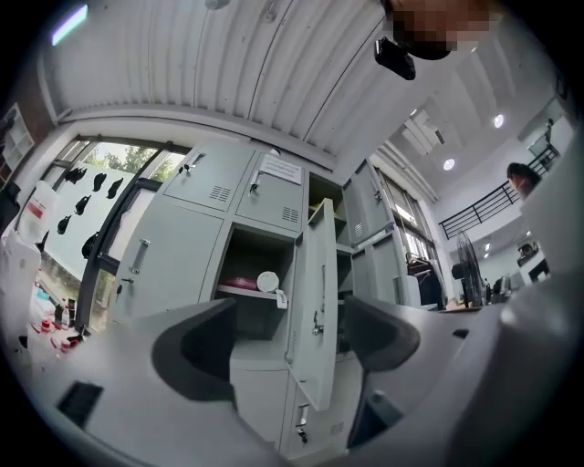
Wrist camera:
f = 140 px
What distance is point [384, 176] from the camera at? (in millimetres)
3971 millimetres

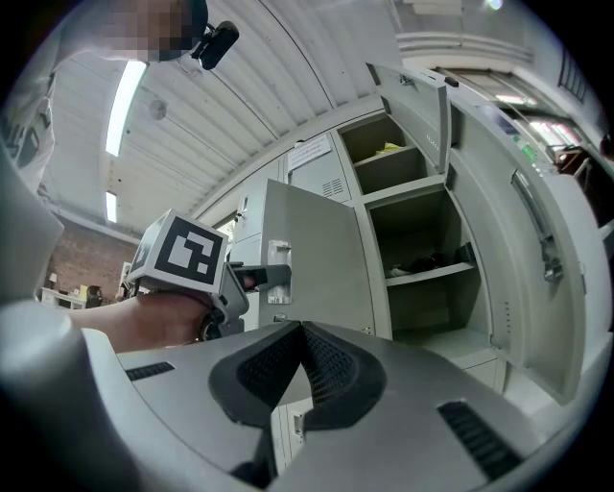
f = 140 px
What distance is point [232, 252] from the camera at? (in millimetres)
650 millimetres

